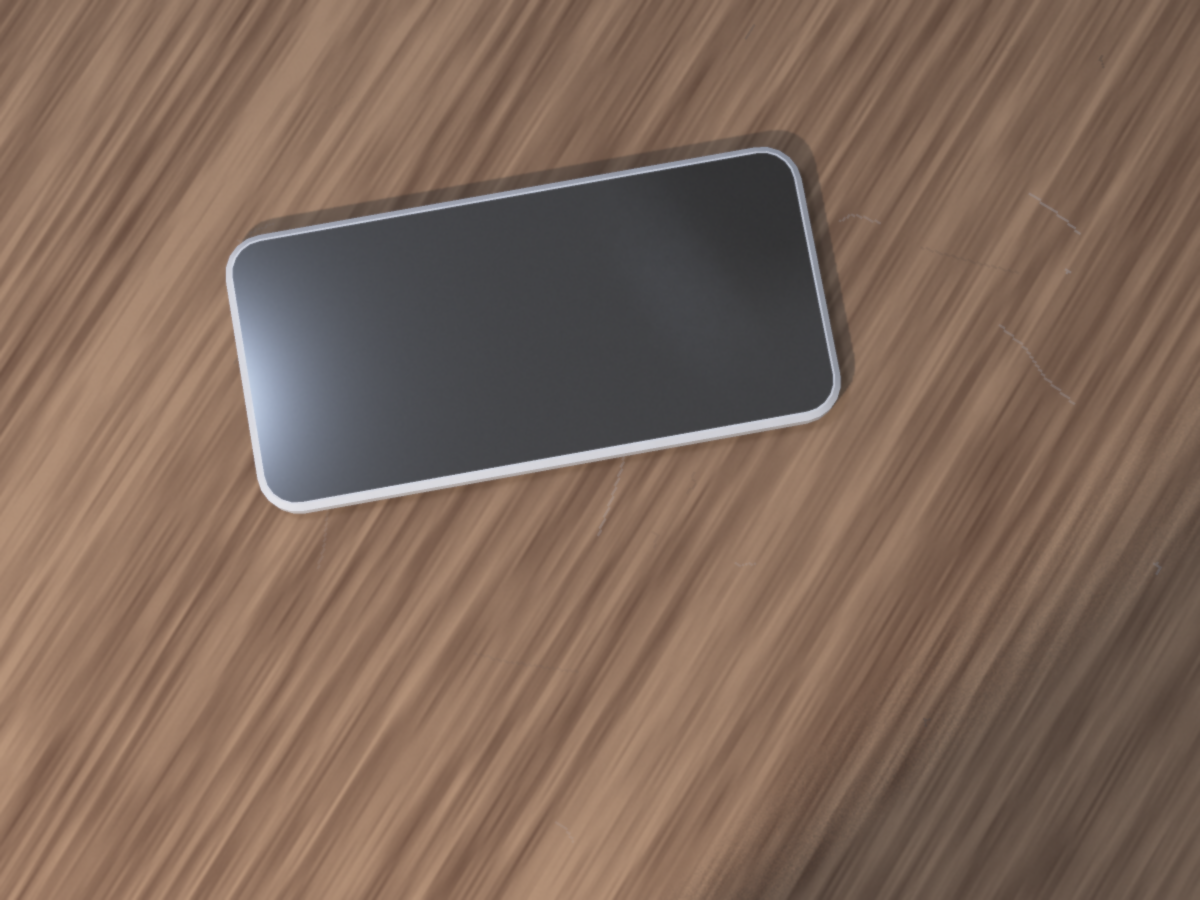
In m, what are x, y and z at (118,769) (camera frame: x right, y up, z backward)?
(-0.119, -0.079, -0.574)

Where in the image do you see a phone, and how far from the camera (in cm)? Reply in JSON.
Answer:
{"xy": [531, 330], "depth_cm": 58.1}

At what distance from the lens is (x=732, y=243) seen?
583mm

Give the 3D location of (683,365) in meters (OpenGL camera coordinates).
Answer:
(0.021, 0.021, -0.579)

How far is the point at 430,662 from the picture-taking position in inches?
22.71

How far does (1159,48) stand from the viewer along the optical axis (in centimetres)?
59.9

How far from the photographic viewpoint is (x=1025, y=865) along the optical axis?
1.865ft

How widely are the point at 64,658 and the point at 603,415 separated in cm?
14.7

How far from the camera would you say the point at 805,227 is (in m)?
0.584

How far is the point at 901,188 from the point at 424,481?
143mm

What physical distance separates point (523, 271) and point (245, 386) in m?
0.075

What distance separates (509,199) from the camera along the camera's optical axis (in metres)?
0.586

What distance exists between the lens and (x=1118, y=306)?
58.9cm

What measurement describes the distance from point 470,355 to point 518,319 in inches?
0.59

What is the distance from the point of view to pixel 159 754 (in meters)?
0.574
